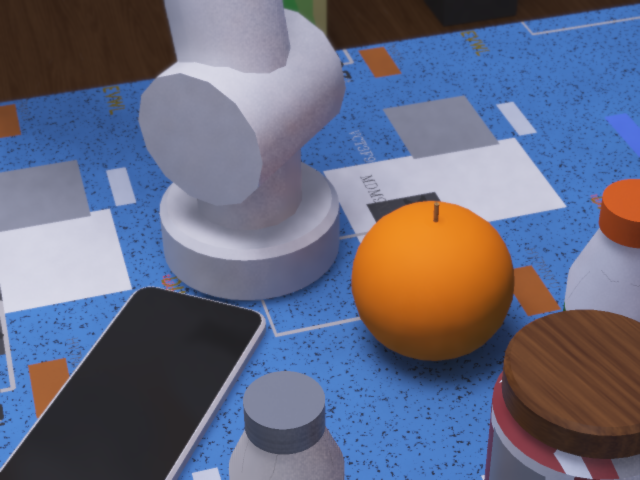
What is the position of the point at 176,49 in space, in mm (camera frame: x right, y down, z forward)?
(-71, -94, 637)

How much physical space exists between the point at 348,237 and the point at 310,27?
0.13 meters

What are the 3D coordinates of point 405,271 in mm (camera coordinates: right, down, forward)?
(40, 15, 607)

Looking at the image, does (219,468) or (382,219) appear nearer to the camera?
(219,468)

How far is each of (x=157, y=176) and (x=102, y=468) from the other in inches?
9.59

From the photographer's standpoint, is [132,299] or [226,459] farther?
[132,299]

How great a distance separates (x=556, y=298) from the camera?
27.13 inches

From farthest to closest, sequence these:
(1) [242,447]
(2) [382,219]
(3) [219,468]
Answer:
(2) [382,219], (3) [219,468], (1) [242,447]

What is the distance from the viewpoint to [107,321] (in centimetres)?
67.8

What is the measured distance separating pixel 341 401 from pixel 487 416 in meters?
0.07

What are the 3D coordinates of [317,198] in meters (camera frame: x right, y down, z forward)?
(-0.001, -0.023, 0.704)

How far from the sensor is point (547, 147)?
0.80 metres

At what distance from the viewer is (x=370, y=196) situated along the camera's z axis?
76.5 cm

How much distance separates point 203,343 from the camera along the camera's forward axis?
0.65 metres

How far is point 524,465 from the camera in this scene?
0.44m

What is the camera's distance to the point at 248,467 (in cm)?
47.6

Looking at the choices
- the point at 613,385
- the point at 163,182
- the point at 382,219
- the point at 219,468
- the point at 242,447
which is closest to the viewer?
the point at 613,385

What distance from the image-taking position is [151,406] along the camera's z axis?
24.28 inches

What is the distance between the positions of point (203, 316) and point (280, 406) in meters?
0.21

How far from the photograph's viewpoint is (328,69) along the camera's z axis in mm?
663

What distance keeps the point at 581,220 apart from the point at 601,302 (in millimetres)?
220

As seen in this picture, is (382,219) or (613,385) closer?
(613,385)

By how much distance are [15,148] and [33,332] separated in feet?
0.58
